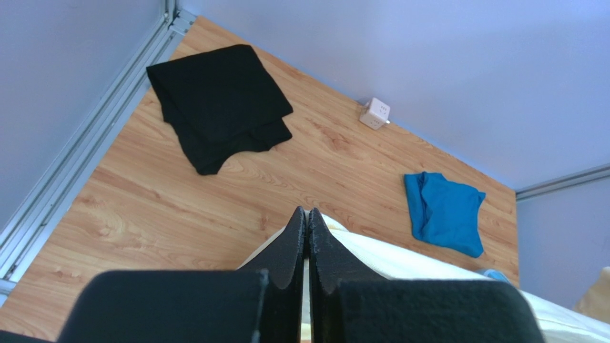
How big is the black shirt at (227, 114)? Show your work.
Actual size ≈ 24.6 cm
Edge pixels: (200, 53), (244, 151)
Size in the image = √((244 - 200)² + (151 - 53)²) = 107 px
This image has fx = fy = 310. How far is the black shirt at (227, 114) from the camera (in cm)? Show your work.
Depth = focal length · actual size / size in the image = 310 · 24.6 / 107 = 71.3 cm
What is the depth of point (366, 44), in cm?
70.8
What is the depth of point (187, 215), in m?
0.59
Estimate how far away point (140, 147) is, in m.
0.59
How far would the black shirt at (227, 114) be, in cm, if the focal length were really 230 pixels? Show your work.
Depth = focal length · actual size / size in the image = 230 · 24.6 / 107 = 52.9 cm
